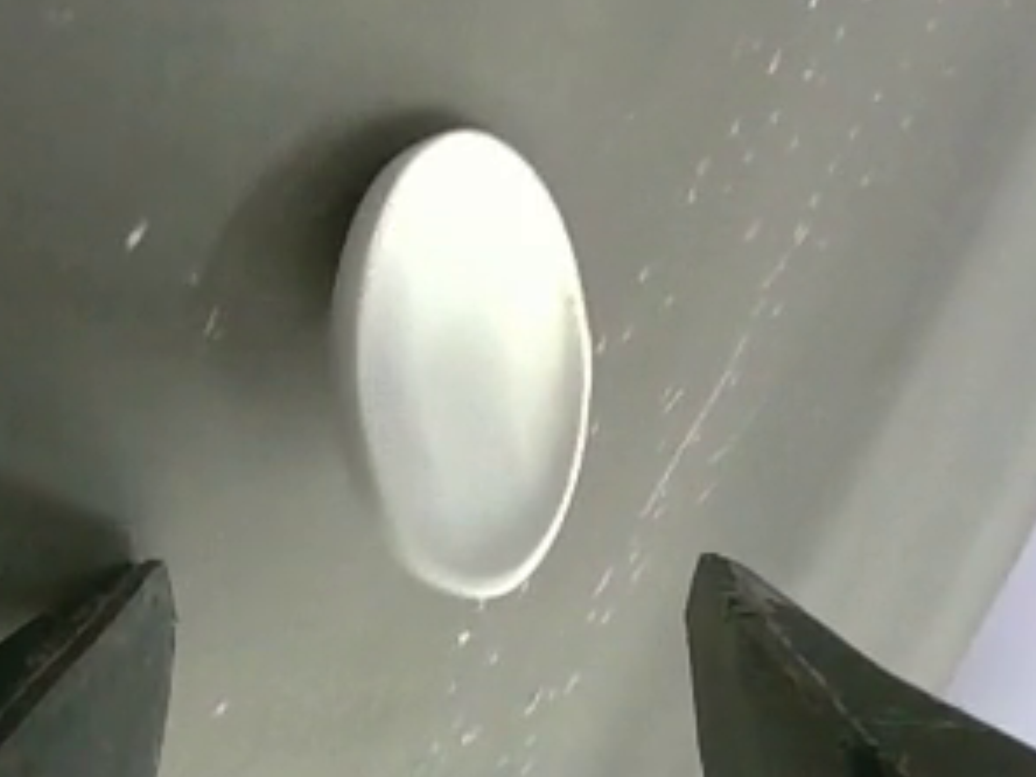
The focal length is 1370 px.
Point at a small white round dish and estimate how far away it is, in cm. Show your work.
Position in the image: (460, 323)
Edges: (428, 143), (503, 591)
Size in pixels = sqrt((503 - 428)^2 + (591 - 143)^2) = 454 px
Real size ≈ 5.2 cm
Distance from the camera = focal length * real size / size in pixels = 1370 * 5.2 / 454 = 15.7 cm
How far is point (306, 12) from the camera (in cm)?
13.3
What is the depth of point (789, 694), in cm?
10.3
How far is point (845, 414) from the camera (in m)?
0.321
